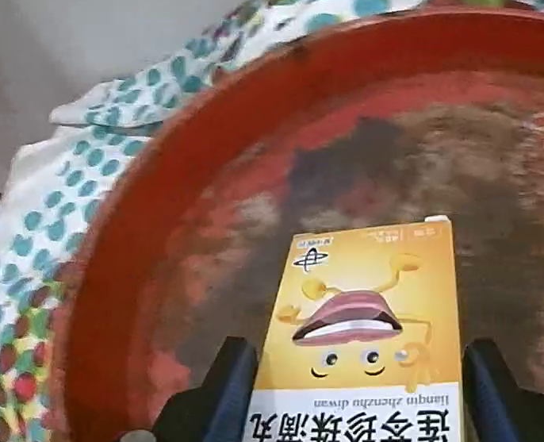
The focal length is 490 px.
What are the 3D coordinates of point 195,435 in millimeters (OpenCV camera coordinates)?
(-15, 38, 80)

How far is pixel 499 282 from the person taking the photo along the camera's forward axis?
17.4 cm

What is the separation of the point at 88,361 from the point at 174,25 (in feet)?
1.502

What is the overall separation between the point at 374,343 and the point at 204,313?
0.104 meters

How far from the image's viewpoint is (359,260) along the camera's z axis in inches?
5.23

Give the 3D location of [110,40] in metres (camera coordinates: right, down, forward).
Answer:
(-0.220, -0.233, 0.587)

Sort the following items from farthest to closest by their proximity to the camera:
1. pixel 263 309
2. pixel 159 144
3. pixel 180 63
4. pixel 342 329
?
pixel 180 63 > pixel 159 144 > pixel 263 309 > pixel 342 329

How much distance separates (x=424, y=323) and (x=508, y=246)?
94mm

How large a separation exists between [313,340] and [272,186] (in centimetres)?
12.5

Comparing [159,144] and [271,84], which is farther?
[271,84]

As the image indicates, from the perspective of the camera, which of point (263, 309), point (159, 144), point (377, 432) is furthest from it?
point (159, 144)

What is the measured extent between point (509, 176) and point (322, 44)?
0.378ft

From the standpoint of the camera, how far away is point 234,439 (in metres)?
0.097

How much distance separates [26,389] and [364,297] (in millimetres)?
306

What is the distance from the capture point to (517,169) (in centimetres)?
20.4

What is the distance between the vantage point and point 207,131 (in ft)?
0.767

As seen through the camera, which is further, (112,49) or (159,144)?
(112,49)

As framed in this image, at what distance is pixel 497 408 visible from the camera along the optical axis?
8.1 cm

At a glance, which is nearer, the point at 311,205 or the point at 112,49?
the point at 311,205

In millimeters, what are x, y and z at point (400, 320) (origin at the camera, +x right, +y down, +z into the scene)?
(31, 25, 114)

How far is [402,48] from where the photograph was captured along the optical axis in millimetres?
245

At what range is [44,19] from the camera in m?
0.595

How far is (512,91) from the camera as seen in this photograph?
0.234m
